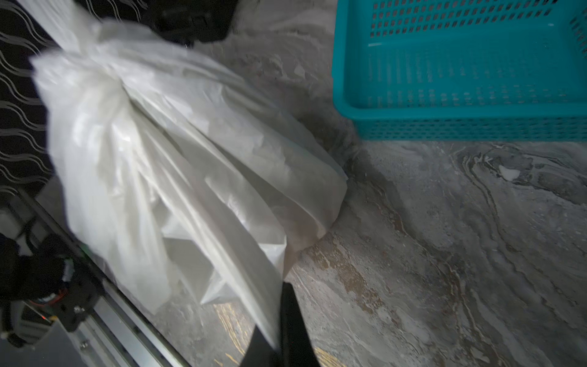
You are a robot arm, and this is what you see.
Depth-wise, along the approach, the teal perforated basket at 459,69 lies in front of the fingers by 12.4 in.
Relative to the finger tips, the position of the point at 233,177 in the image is higher.
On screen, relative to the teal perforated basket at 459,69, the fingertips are lower.
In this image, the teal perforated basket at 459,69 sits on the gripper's right.
